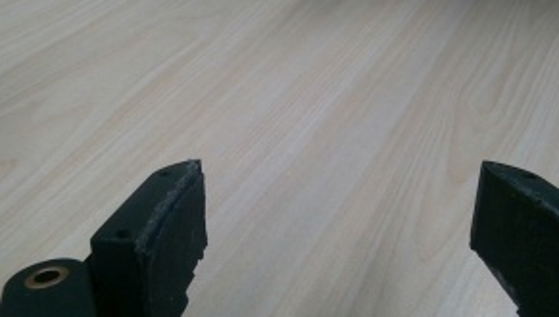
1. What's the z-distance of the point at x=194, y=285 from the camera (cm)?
15.4 cm
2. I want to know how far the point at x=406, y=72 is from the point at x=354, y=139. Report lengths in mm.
60 mm
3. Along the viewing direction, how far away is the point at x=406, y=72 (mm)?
228 mm
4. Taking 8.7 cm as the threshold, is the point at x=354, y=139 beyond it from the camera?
Yes
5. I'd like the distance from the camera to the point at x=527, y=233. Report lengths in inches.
3.1 in
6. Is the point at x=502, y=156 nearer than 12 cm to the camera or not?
No
